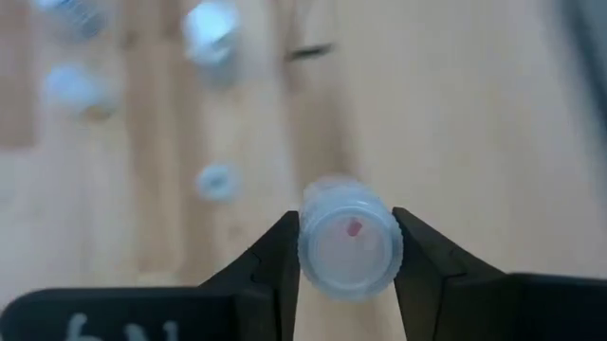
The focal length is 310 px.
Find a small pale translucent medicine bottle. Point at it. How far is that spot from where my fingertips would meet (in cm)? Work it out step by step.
Where the fingertips would meet: pixel (336, 224), depth ≈ 10.9 cm
Small pale translucent medicine bottle: pixel (346, 236), depth ≈ 8.7 cm
Ahead = object depth - fingertip depth = 8.7 - 10.9 = -2.2 cm
Right of the fingertips ≈ 0.1 cm
Down from the fingertips ≈ 0.0 cm
Distance = √(ahead² + right² + down²) = √((-2.2)² + 0.1² + 0.0²) = 2.2 cm
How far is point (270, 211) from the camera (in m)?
0.34
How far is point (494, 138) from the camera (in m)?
0.40
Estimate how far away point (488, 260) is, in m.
0.37
